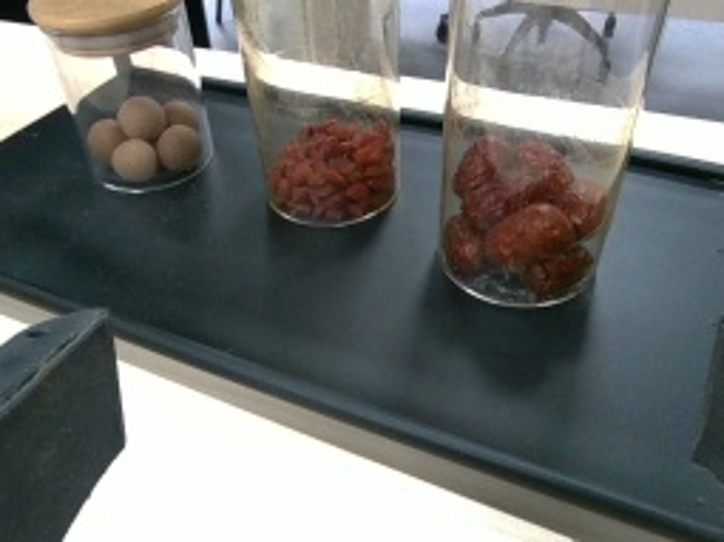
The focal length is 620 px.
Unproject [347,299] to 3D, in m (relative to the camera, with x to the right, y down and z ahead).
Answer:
(-0.006, 0.011, 0.247)

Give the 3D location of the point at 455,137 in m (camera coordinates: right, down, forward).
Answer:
(0.032, -0.046, 0.217)

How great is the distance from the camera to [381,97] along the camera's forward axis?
255 millimetres

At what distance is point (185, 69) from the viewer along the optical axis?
0.291m

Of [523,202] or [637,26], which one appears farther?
[523,202]

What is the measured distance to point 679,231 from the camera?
270 mm

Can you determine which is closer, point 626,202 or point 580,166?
point 580,166

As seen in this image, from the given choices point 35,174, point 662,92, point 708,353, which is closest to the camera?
point 708,353

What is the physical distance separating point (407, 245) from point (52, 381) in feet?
0.680

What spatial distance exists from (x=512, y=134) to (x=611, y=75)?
3.3 cm

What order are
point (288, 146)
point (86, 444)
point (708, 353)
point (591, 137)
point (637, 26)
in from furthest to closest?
point (288, 146)
point (708, 353)
point (591, 137)
point (637, 26)
point (86, 444)

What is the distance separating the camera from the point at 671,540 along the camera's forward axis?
0.579 ft

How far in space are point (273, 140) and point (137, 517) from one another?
0.158m

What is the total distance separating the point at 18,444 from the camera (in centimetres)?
6.6

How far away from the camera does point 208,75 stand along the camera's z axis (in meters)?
0.438

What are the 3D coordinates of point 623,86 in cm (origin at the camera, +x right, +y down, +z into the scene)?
(7.8, -5.5, 18.7)

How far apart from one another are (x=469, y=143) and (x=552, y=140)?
1.08 inches

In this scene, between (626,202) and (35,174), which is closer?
(626,202)

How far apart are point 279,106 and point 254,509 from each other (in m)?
0.155

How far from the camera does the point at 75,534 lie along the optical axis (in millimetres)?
183

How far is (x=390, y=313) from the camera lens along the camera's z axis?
0.239 meters

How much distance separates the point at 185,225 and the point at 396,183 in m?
0.101

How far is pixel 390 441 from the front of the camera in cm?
20.5
